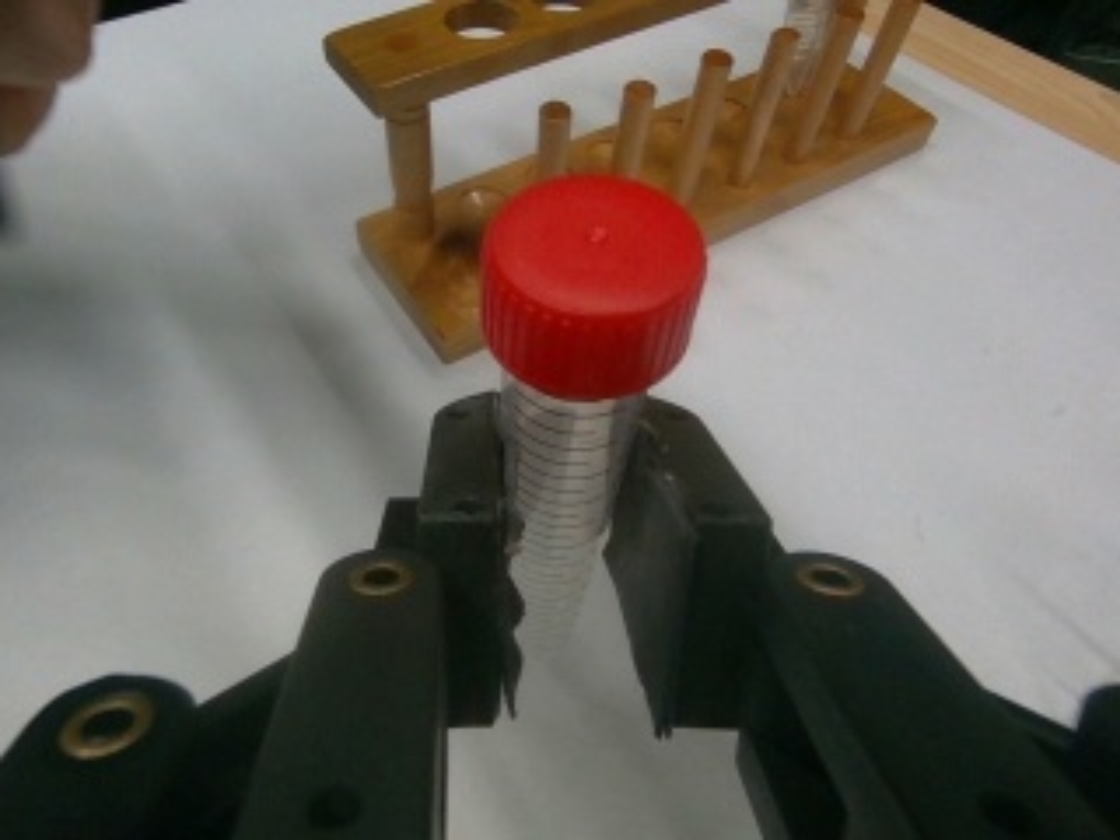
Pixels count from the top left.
Of the wooden peg rack and the red cap, the camera is closer to the red cap.
The real-world width of the red cap is close to 1.5 cm.
